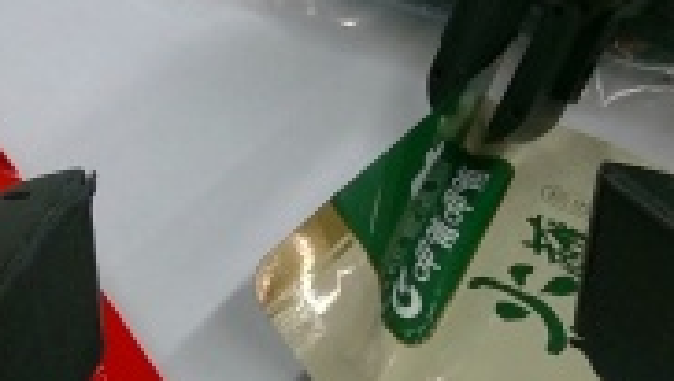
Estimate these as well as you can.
* **depth reading for point (283, 356):** 19.3 centimetres
* **closer to camera (point (401, 223) vs point (68, 201)):** point (68, 201)
* **depth to point (268, 135):** 24.3 centimetres
* **camera proximity point (290, 253) vs point (657, 356):** point (657, 356)
* **depth to point (331, 38):** 27.8 centimetres
